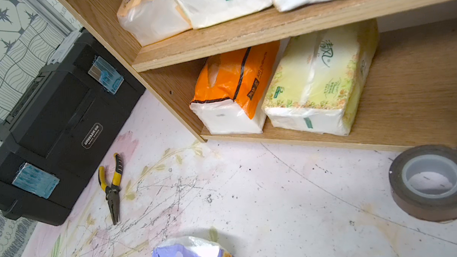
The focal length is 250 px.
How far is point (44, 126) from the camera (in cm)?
51.3
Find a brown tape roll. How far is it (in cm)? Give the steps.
Location: (438, 205)
Opposite edges: (434, 145), (434, 221)
Span in pixels = 221 - 145 = 76 px
Physical span ≈ 6.1 cm
Distance from the camera = focal length × physical span / span in pixels = 250 × 6.1 / 76 = 20.1 cm
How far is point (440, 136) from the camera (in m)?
0.224
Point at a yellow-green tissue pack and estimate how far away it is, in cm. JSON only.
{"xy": [320, 76], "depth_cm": 27.1}
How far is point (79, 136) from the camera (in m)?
0.562
